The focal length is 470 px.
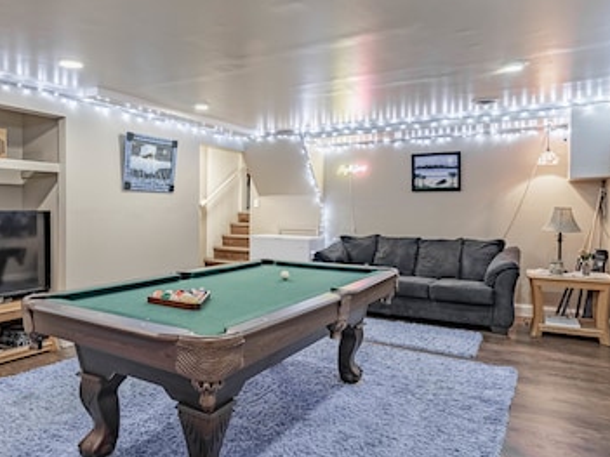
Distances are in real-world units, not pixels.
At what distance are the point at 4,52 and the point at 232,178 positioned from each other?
570cm

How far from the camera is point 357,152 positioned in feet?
22.9

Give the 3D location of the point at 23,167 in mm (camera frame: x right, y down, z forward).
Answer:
(-2459, -533, 3903)

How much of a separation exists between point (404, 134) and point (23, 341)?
5.17 meters

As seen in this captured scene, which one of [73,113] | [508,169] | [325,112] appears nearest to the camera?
[73,113]

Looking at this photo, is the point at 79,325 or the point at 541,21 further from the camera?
the point at 541,21

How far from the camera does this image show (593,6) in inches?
104

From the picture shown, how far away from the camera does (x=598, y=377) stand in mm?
3920

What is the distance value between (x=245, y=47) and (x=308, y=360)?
8.31 ft

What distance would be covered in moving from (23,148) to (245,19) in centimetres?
307

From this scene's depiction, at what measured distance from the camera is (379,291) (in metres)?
3.43

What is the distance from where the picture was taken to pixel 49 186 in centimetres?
431

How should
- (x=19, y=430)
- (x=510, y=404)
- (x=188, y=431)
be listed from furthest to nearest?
1. (x=510, y=404)
2. (x=19, y=430)
3. (x=188, y=431)

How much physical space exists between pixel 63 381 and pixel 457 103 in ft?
14.3

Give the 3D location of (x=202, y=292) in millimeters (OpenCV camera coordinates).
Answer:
(-572, 350, 2574)

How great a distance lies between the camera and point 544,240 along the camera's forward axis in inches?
237

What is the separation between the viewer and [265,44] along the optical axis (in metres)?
3.04

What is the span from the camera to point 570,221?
520 cm

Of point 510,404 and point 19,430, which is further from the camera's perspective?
point 510,404

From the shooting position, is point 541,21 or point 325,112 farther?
point 325,112

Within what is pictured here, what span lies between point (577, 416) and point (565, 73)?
2.56 m

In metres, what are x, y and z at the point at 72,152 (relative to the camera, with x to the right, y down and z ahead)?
(-2.24, -0.74, 4.33)

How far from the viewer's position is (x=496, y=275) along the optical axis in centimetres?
512
